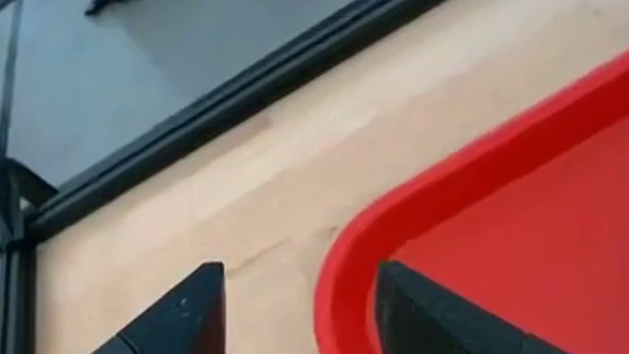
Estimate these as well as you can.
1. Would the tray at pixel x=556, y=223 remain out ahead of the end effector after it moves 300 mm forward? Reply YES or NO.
NO
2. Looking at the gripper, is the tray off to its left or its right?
right
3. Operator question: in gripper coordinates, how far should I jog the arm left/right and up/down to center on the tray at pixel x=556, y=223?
143 mm right, 51 mm down
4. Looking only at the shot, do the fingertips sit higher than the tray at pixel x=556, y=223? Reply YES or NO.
NO
